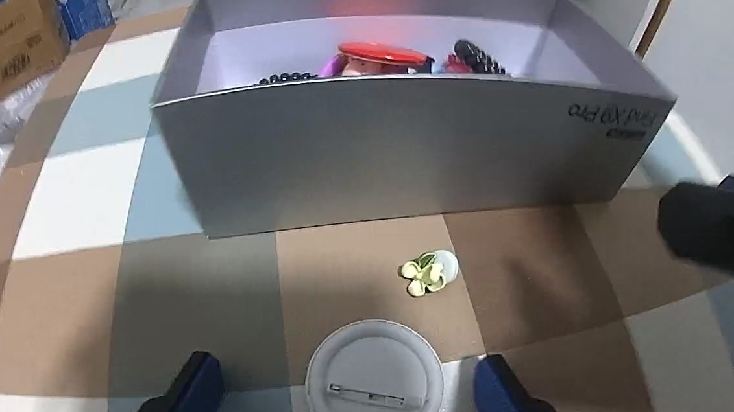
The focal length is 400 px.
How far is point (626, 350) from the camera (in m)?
0.121
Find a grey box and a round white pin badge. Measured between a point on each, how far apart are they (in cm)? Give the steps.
Grey box: pixel (411, 154), depth: about 12.1 cm
Round white pin badge: pixel (374, 386), depth: about 11.6 cm
Difference in the image plane: about 7.2 cm
Depth difference = 12.1 - 11.6 = 0.5 cm
Distance = sqrt(difference in the image plane^2 + depth difference^2) = sqrt(7.2^2 + 0.5^2) = 7.2 cm
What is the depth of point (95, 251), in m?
0.140
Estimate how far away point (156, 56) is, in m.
0.214
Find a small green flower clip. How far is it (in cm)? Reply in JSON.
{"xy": [428, 271], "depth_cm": 13.0}
